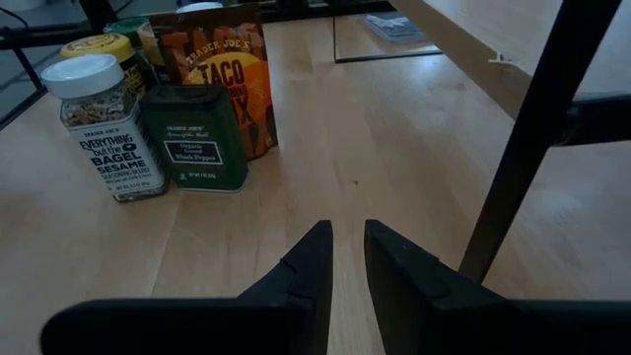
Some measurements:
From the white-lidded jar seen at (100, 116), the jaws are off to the right as seen in the photo.
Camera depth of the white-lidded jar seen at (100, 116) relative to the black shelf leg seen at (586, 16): farther.
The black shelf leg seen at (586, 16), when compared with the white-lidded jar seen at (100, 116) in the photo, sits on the right.
